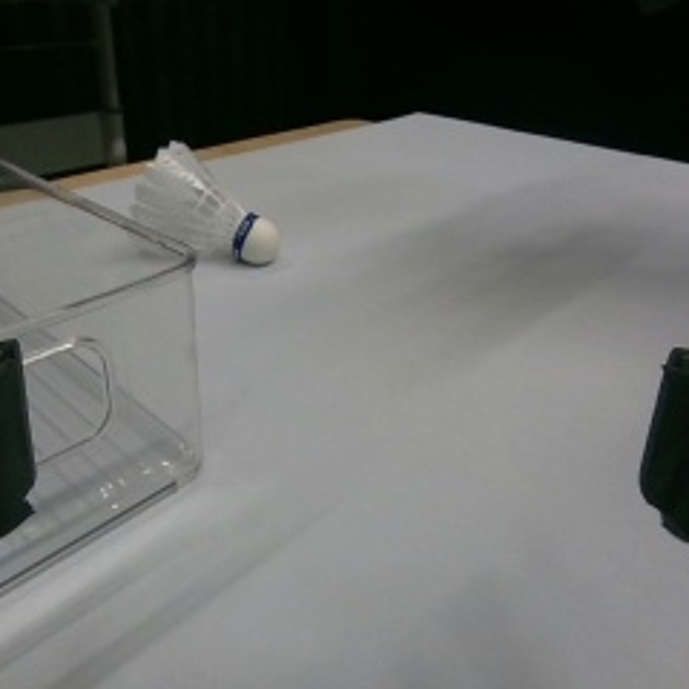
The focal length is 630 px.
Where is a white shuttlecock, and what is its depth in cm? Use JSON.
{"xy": [182, 208], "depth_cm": 34.6}
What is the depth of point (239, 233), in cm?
34.8
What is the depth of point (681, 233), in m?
0.417
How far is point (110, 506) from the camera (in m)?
0.195
